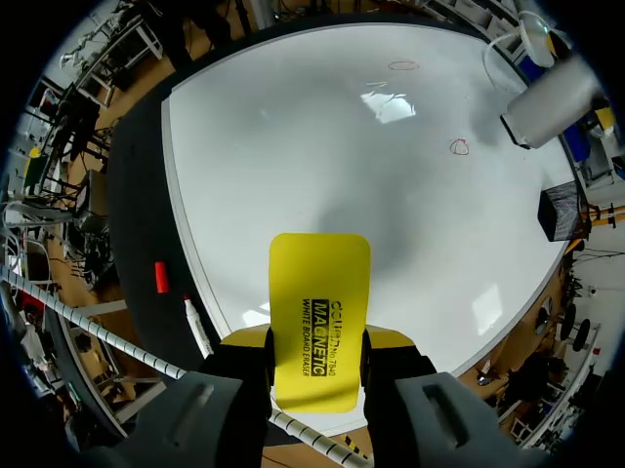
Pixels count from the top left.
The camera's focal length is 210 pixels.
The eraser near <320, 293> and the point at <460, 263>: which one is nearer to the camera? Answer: The eraser near <320, 293>.
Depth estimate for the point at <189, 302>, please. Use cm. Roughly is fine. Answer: About 19 cm.
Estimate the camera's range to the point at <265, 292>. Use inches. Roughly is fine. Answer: About 8 in.
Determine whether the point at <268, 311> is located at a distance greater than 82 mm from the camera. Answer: Yes.
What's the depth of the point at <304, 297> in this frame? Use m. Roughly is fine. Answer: About 0.09 m.
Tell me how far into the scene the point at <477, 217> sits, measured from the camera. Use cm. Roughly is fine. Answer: About 19 cm.
